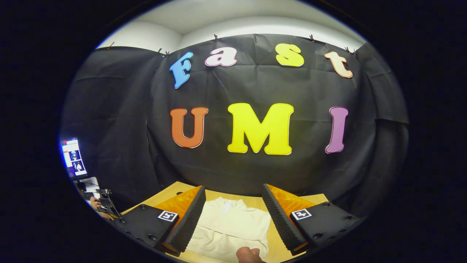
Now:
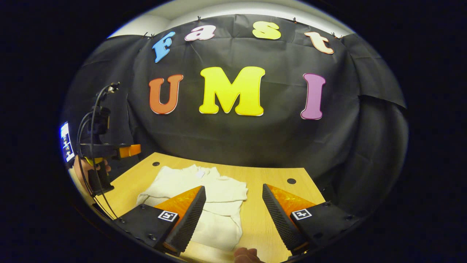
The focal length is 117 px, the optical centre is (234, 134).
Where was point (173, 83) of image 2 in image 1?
[198, 117]
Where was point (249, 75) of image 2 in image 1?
[278, 114]
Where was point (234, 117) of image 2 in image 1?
[263, 156]
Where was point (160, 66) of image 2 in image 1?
[181, 94]
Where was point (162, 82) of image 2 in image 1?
[185, 114]
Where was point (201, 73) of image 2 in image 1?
[229, 109]
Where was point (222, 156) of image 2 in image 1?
[249, 190]
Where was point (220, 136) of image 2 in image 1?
[248, 173]
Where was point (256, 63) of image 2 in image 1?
[283, 98]
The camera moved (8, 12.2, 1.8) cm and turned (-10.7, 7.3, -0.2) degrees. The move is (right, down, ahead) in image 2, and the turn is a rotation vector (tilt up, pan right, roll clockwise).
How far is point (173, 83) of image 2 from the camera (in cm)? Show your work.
Match in image 1: (198, 117)
Lens distortion: too large to triangulate
Estimated depth ≈ 63.0 cm
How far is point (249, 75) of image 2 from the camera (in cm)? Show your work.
Match in image 1: (278, 114)
Lens distortion: too large to triangulate
Estimated depth ≈ 56.2 cm
